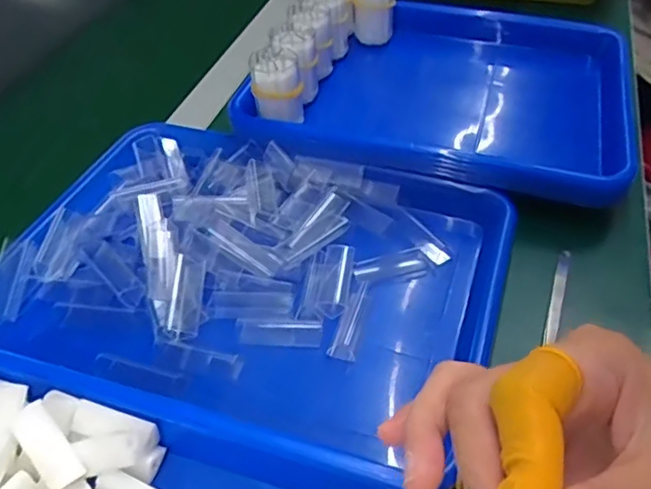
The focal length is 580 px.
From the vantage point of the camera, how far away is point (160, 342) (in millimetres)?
379

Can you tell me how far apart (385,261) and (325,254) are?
45 mm

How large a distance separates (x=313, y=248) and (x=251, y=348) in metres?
0.086

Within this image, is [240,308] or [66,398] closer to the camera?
[66,398]

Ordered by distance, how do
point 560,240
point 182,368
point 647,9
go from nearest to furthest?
1. point 182,368
2. point 560,240
3. point 647,9

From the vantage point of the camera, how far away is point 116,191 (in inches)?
18.08

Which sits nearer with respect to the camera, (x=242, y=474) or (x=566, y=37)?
(x=242, y=474)

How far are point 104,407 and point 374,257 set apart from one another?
7.89 inches

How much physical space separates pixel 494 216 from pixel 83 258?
11.84 inches

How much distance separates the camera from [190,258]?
0.412 m

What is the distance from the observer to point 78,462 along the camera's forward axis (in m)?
0.313

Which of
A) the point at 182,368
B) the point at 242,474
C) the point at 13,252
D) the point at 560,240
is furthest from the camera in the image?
the point at 560,240

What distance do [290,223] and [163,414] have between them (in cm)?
16.7

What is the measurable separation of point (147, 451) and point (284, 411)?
7.8 centimetres

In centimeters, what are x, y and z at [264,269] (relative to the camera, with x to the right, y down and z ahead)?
(-4.2, 1.7, 41.0)

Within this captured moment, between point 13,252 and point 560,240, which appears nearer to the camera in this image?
point 13,252

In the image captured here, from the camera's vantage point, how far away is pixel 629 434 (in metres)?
0.180

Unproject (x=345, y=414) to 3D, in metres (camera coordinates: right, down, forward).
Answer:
(0.012, 0.102, 0.349)

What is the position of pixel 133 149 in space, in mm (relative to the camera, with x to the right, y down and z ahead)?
(-156, -78, 494)

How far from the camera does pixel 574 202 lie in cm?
44.0

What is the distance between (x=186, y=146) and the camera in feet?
1.655

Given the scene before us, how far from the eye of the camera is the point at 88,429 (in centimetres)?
33.4

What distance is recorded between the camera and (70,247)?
1.388 ft
